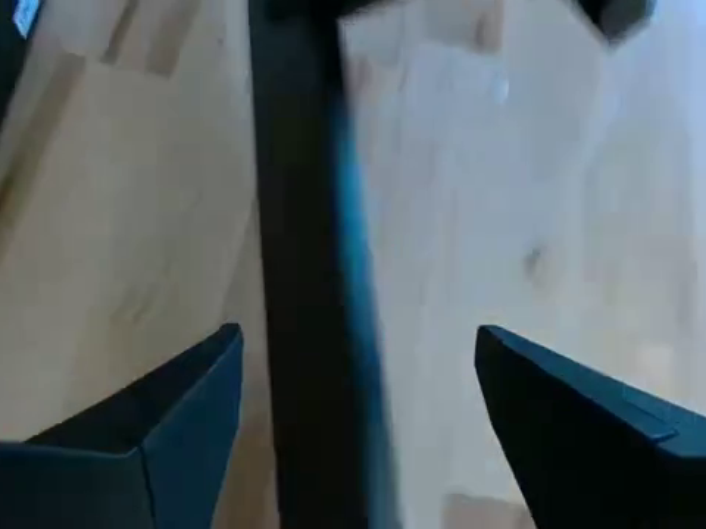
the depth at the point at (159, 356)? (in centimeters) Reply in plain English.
From where the picture was taken, the point at (159, 356) is about 15.5 centimeters away.
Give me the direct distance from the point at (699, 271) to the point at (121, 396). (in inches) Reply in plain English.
The vector from the point at (699, 271) to the point at (121, 396) has a length of 8.9 inches.
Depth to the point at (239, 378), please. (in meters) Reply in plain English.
Seen from the camera, the point at (239, 378) lies at a depth of 0.098 meters.
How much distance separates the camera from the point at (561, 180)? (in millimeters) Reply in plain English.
Seen from the camera, the point at (561, 180) lies at a depth of 206 millimeters.
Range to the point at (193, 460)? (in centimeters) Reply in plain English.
The point at (193, 460) lies at roughly 7.2 centimeters from the camera.
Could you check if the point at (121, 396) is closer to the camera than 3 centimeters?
No.
